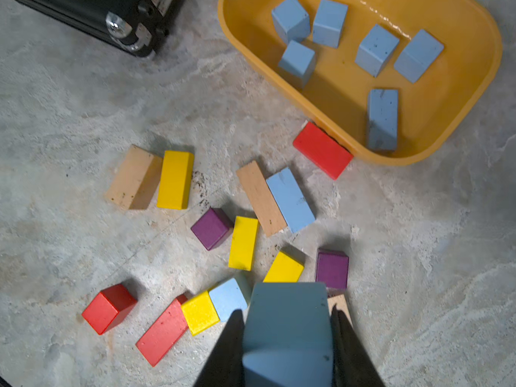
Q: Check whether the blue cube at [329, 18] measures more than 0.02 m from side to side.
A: Yes
